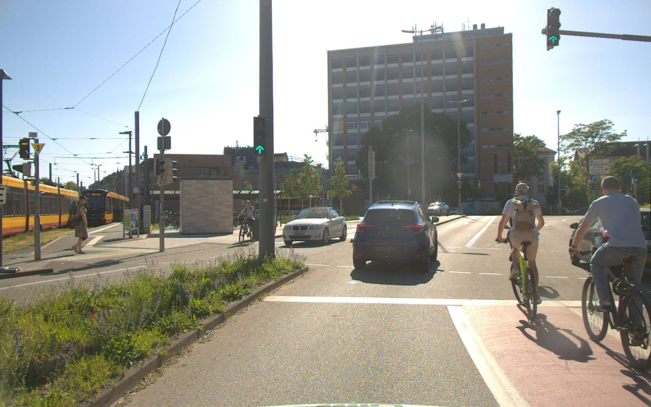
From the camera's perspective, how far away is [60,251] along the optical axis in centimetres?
1991

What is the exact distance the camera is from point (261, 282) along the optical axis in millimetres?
9695

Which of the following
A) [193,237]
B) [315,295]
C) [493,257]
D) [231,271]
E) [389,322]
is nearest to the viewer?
[389,322]

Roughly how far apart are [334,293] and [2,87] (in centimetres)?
976

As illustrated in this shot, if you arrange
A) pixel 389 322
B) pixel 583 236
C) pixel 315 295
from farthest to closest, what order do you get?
1. pixel 315 295
2. pixel 389 322
3. pixel 583 236

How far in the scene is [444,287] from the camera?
33.8 feet

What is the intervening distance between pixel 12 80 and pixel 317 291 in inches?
378

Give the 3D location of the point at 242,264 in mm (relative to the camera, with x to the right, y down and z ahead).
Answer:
(-1692, 1169, 10542)

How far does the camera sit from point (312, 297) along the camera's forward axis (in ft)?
29.5

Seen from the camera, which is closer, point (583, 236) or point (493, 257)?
point (583, 236)

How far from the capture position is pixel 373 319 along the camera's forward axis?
7.31m

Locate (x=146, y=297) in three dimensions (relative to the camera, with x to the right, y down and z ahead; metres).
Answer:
(-2.37, 1.19, 7.03)

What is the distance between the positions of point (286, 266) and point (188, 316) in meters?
5.59

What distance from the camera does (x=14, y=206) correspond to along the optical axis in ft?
42.2

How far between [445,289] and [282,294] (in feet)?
9.91

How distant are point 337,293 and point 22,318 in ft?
16.3

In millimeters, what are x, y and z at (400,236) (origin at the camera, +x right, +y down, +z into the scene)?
(1548, 766, 12105)

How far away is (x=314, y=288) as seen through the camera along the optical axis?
9.88m

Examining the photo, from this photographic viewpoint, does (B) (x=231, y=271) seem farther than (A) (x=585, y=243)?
Yes

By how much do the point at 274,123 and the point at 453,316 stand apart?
6088 mm

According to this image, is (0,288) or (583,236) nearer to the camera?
(583,236)

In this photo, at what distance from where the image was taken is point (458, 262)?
14.7m

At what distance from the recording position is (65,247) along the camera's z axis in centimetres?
2120
